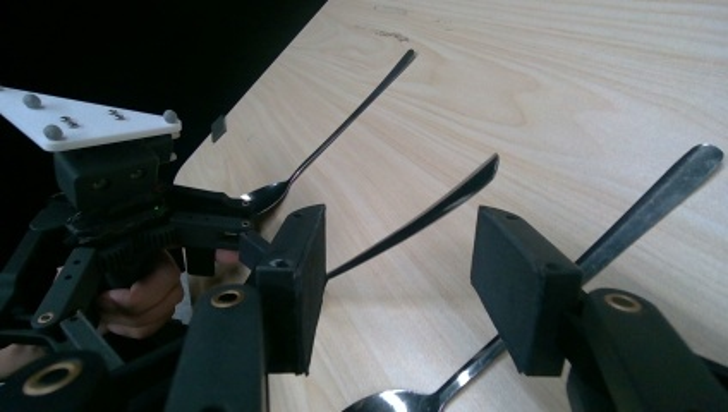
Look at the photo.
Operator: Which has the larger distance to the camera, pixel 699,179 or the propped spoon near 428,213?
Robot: the propped spoon near 428,213
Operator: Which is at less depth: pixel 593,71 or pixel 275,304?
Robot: pixel 275,304
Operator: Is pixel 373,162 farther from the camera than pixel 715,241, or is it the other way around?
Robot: pixel 373,162
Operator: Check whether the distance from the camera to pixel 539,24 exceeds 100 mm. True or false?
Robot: true
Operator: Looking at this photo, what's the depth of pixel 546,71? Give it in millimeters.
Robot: 192 mm
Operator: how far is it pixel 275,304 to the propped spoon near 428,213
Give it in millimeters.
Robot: 131 mm
